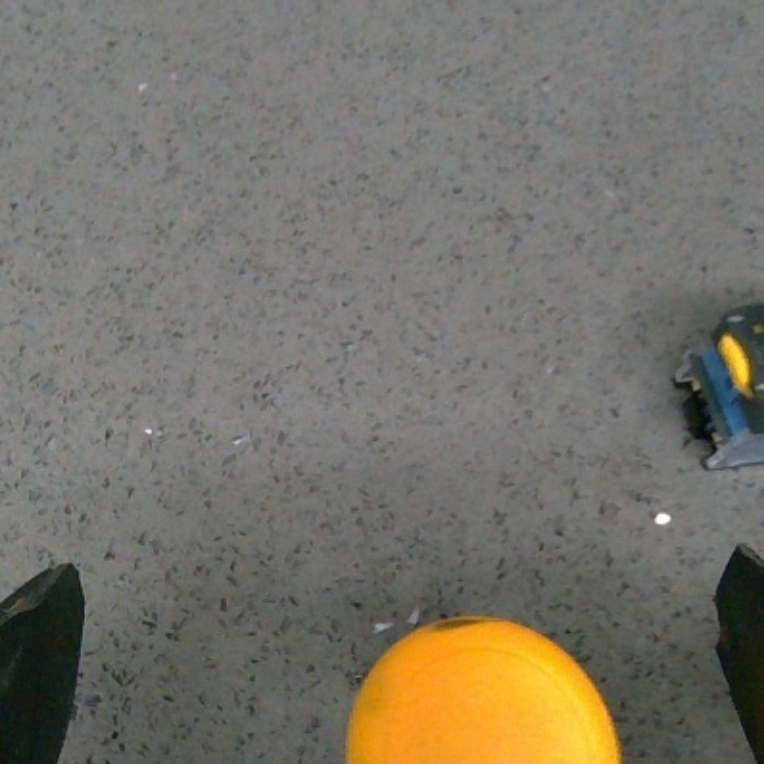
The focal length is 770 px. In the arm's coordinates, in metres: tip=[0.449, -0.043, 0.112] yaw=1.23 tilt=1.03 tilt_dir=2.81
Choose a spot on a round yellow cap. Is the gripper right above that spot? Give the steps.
Round yellow cap: at (484, 745)
Going straight down, the gripper lands at: (354, 696)
Gap right in the picture ≈ 0.013 m
Gap up in the picture ≈ -0.020 m
Picture right, in the arm's axes = (cos(yaw), sin(yaw)) = (cos(1.23), sin(1.23)) = (0.334, 0.942)
Picture up, in the arm's axes = (-sin(yaw), cos(yaw)) = (-0.942, 0.334)
Move = gap right × picture right + gap up × picture up = 0.013 × (0.334, 0.942) + (-0.020) × (-0.942, 0.334) = (0.023, 0.006) m
Goal = tip + move = (0.449, -0.043) + (0.023, 0.006) = (0.472, -0.037) m
Distance to move = √(0.023² + 0.006²) = 0.024 m
Lined up (within 0.02 m)? 0.024 ≥ 0.02, so no
